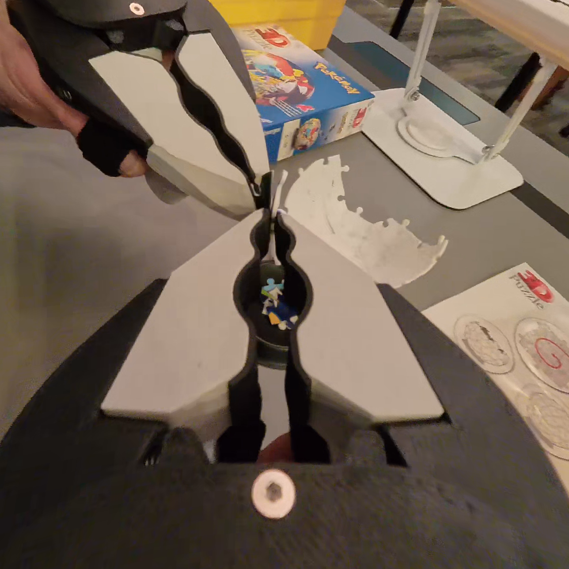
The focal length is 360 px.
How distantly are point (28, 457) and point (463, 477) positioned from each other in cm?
6.9

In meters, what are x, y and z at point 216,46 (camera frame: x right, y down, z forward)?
(-0.034, -0.118, 0.163)

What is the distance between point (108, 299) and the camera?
251mm

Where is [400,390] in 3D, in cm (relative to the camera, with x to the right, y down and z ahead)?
(2.2, 2.0, 7.1)

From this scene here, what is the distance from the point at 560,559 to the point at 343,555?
0.030 m

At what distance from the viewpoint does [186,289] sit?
0.091 metres

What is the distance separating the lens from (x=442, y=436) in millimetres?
65

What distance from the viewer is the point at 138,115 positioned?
136mm

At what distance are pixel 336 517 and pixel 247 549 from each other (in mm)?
12

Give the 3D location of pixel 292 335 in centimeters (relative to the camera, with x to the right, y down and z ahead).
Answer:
(0.2, 1.1, 8.1)

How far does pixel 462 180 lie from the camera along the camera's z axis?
41.7cm

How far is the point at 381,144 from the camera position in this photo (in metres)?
0.426

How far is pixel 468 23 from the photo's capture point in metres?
3.050

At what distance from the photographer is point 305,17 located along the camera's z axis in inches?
18.50

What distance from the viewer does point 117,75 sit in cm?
13.5

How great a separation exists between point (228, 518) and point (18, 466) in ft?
0.116
